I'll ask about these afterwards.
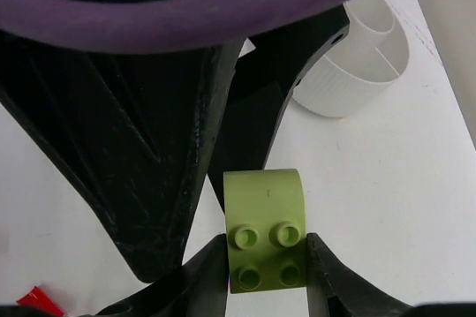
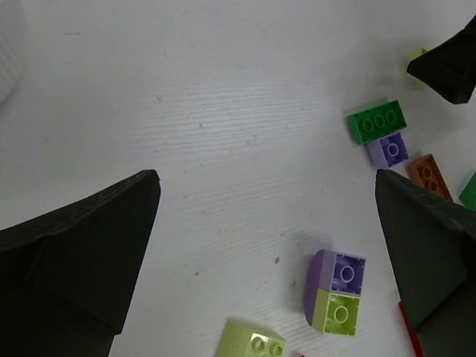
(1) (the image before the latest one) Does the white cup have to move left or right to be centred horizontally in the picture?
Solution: Left
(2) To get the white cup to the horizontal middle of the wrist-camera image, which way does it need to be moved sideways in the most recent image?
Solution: Right
